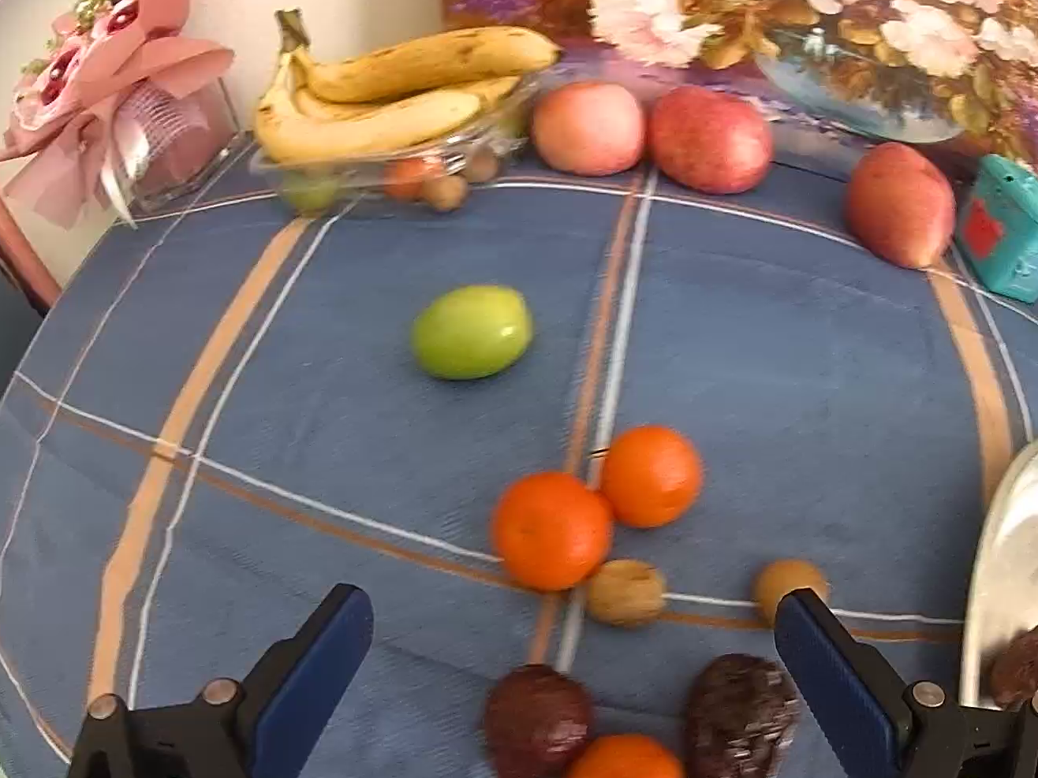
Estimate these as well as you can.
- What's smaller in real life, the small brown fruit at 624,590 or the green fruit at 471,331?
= small brown fruit
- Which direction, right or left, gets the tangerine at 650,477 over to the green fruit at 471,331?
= left
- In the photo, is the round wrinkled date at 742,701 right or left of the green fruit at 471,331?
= right
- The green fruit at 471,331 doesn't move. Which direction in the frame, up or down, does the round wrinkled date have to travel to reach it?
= up
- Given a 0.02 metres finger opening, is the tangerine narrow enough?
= no
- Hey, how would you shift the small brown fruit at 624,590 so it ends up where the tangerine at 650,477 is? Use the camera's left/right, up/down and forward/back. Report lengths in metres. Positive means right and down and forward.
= 0.009, -0.036, 0.010
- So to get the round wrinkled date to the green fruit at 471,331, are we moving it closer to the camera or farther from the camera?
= farther
